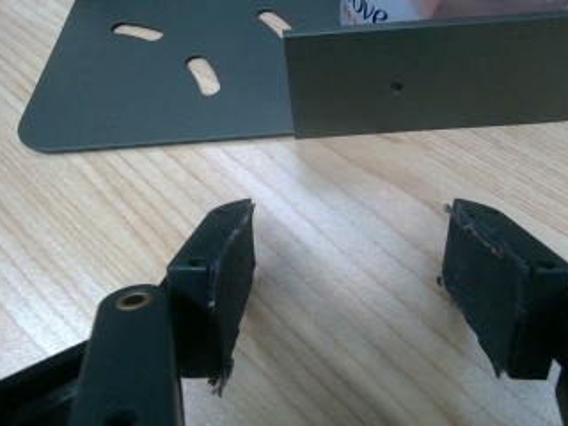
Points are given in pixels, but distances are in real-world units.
<question>Could you work out the distance between point (x=212, y=224) and point (x=123, y=43)?</question>
<answer>Taking depth into account, point (x=212, y=224) and point (x=123, y=43) are 129 mm apart.</answer>
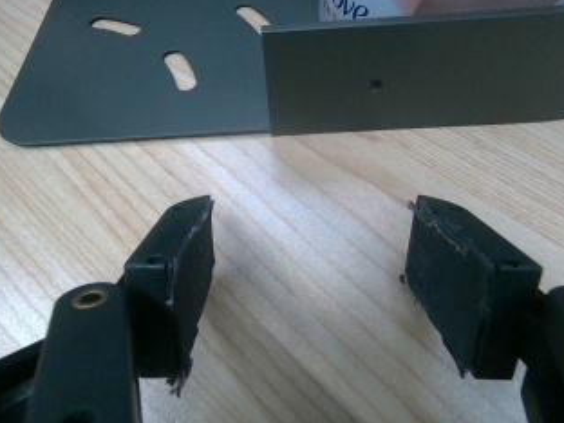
<question>Could you work out the distance between point (x=299, y=174) and point (x=297, y=114)?</question>
<answer>Taking depth into account, point (x=299, y=174) and point (x=297, y=114) are 20 mm apart.</answer>
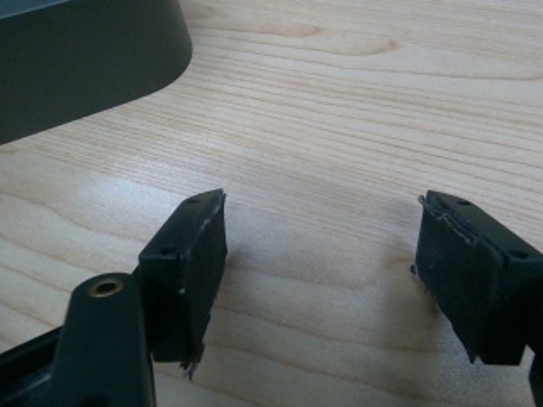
<question>Could you work out the distance between point (x=297, y=214) and point (x=5, y=197)?</question>
<answer>Taking depth into account, point (x=297, y=214) and point (x=5, y=197) are 96 mm apart.</answer>
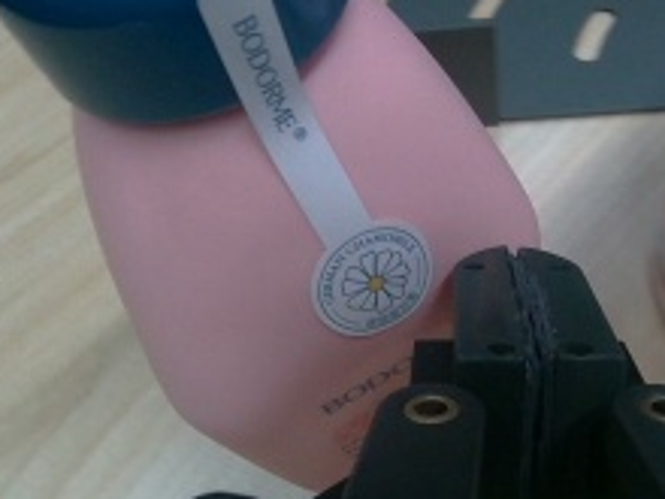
<question>Could you work out the distance between point (x=7, y=485) and point (x=61, y=176)?</question>
<answer>Taking depth into account, point (x=7, y=485) and point (x=61, y=176) are 103 mm apart.</answer>
